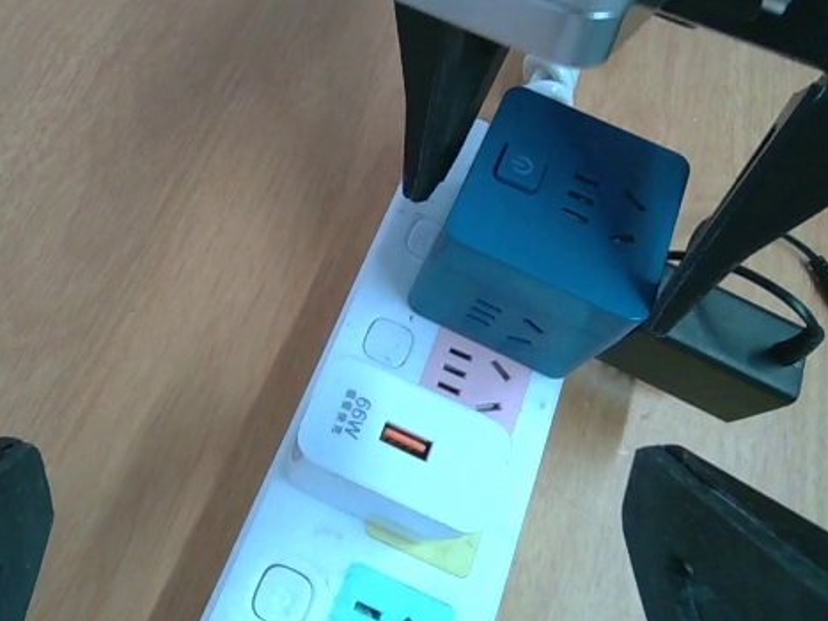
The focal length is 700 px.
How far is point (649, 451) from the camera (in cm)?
8.9
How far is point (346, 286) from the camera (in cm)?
27.2
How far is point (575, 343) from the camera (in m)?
0.204
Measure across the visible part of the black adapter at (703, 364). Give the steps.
Real size: about 3.8 cm
Edges: (686, 402), (737, 294)
Size in the image = sqrt((737 - 686)^2 + (402 - 294)^2) = 119 px
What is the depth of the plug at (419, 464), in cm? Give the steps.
Real size: about 5.0 cm
Edges: (305, 412), (495, 500)
Size in the image = sqrt((495 - 305)^2 + (500 - 412)^2) = 209 px
Depth = focal length * real size / size in the image = 700 * 5.0 / 209 = 16.7 cm
